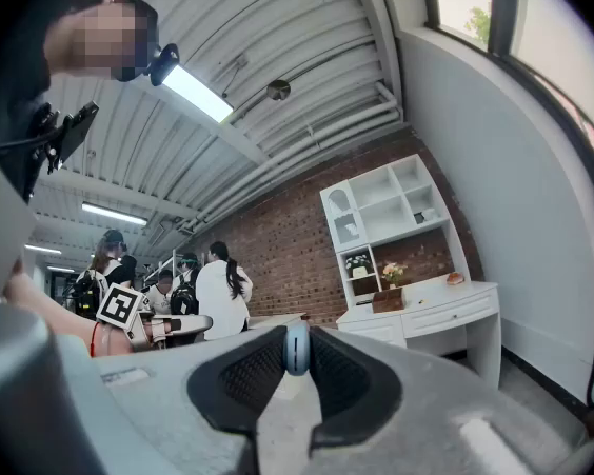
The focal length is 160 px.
Please compare the surface at x=251, y=299 and the surface at x=369, y=332 and say which is nearer to the camera.

surface at x=369, y=332

depth from camera for the surface at x=177, y=140
Measure in metres. A rough figure will do. Just the number.

1.6

Give me the range from the camera to the surface at x=301, y=176. Measure in metres. A rough figure will do. Just the number.

2.2

How far does the surface at x=351, y=155 lie from the point of view of this shot in metres? A rough figure will do. Just the number.

1.8

Straight-line distance, the surface at x=177, y=140 to the surface at x=301, y=176 in metres? A rough figure will do. Just the number.

1.7

Let me check the distance from the surface at x=279, y=159 to the surface at x=292, y=268. Measure in metres. A rough figure will do. Just the number.

1.3

